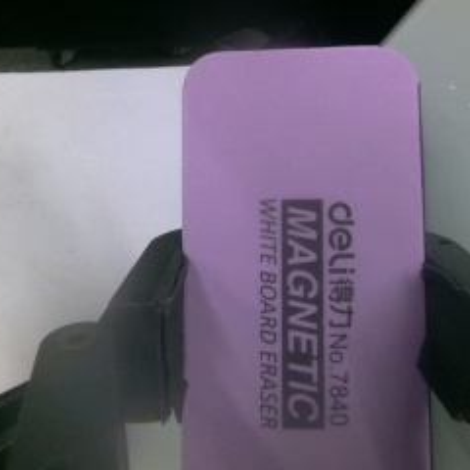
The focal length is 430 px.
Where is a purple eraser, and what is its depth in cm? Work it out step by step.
Pixel: (304, 245)
Endpoints: (188, 258), (422, 258)
Size in pixels = 422 - 188 = 234 px
True size ≈ 4.7 cm
Depth = focal length × true size / size in pixels = 430 × 4.7 / 234 = 8.6 cm
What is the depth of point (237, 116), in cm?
9.0
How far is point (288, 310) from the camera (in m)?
0.086
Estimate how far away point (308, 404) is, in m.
0.085
